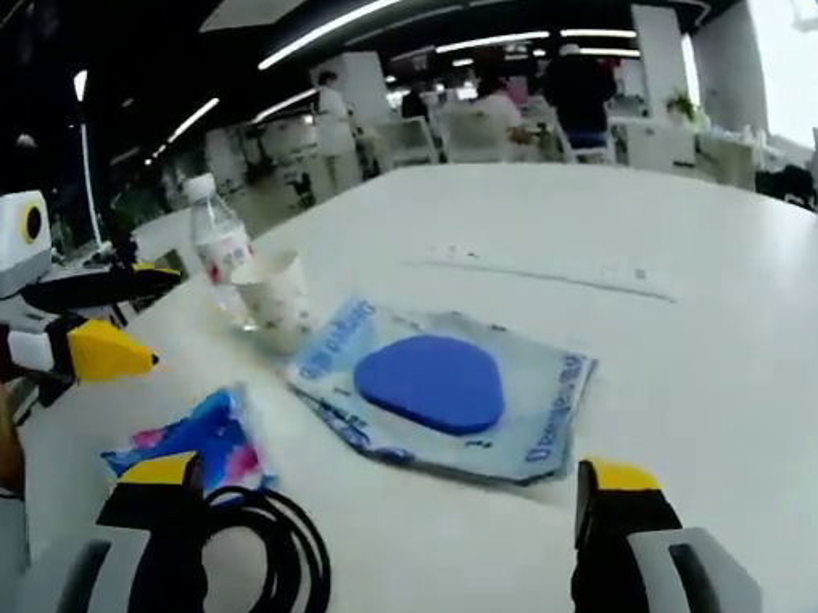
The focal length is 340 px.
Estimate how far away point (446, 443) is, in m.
0.184
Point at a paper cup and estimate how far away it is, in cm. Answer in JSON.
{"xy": [269, 283], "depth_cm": 26.2}
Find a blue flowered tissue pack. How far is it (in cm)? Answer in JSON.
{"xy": [527, 448], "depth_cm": 16.1}
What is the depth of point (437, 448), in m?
0.182
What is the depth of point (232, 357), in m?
0.326
